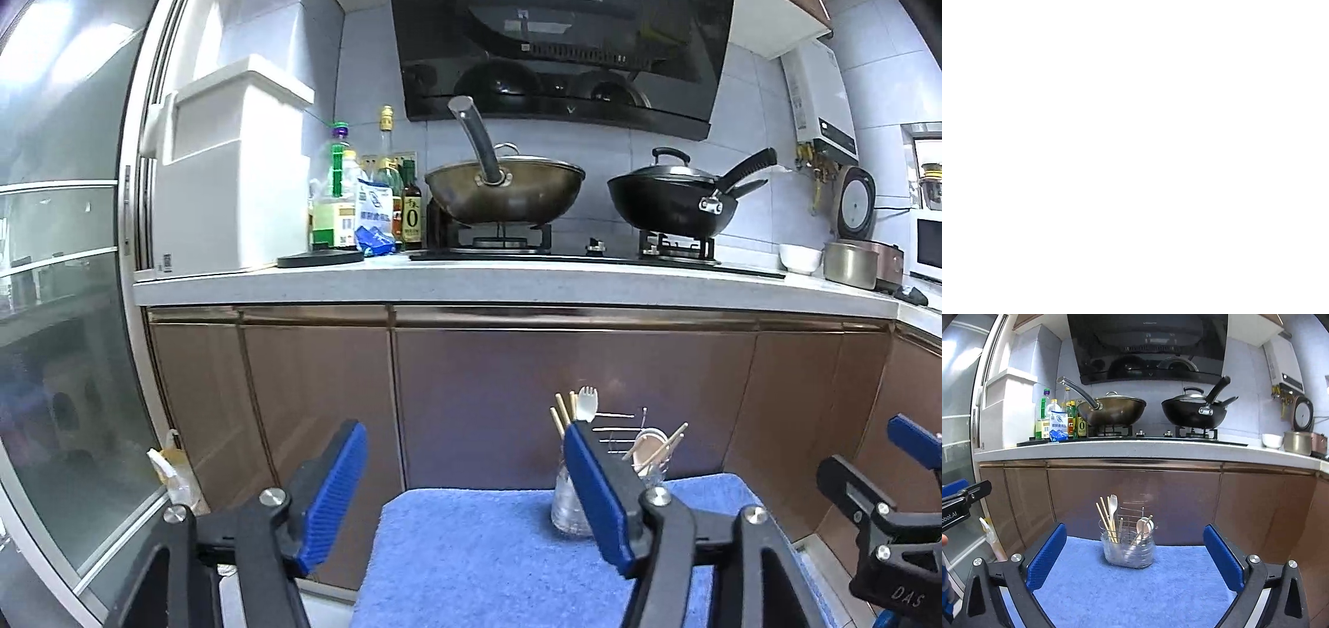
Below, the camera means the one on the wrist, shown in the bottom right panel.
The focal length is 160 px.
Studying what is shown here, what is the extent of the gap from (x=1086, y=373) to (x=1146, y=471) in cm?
80.3

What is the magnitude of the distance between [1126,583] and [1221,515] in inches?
14.24

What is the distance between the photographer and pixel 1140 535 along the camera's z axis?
396mm

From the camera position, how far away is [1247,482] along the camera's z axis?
1.404 feet

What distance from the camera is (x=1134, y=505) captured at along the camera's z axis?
48.2 centimetres

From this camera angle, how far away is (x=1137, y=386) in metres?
0.92

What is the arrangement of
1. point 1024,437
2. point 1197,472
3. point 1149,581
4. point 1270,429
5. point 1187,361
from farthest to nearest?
point 1270,429 → point 1187,361 → point 1024,437 → point 1197,472 → point 1149,581

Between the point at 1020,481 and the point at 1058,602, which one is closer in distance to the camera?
the point at 1058,602

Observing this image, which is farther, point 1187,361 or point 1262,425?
point 1262,425

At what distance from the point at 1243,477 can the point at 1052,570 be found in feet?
2.13

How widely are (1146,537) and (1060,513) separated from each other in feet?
1.07

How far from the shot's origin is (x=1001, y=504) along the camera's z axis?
563 millimetres

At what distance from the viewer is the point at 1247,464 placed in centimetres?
41.4

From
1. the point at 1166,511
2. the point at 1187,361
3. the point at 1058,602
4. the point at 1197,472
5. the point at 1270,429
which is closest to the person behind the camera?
the point at 1058,602

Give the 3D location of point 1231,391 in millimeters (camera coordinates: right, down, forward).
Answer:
(648, -542, 852)

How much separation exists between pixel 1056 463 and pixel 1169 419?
534 mm

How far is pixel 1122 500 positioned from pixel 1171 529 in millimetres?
185

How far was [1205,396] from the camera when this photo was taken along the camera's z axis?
22.16 inches

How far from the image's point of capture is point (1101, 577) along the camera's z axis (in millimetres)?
358

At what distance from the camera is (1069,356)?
2.964 feet

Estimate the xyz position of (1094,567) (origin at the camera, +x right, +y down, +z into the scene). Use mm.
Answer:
(-117, 279, 397)

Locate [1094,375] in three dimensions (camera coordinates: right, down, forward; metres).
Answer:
(-0.252, -0.602, 0.857)

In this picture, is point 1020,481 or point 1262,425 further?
point 1262,425
